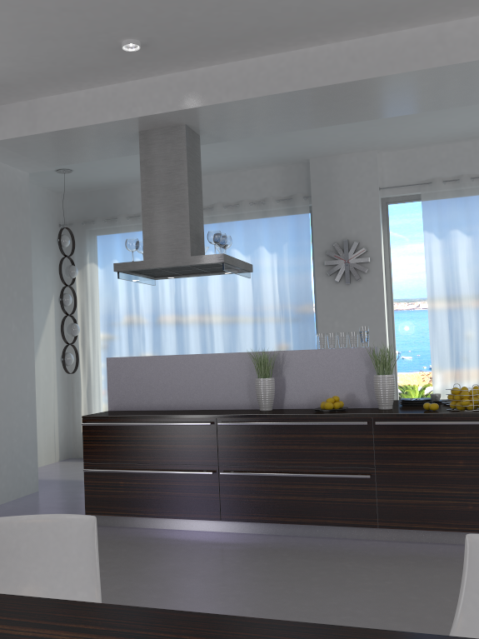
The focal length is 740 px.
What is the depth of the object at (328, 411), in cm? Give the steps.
Edges: (314, 410), (346, 411)
Actual size ≈ 22.9 cm
Apparent size = sqrt((346 - 314)^2 + (411 - 410)^2) = 32 px
Depth = focal length * actual size / apparent size = 740 * 22.9 / 32 = 529.6 cm
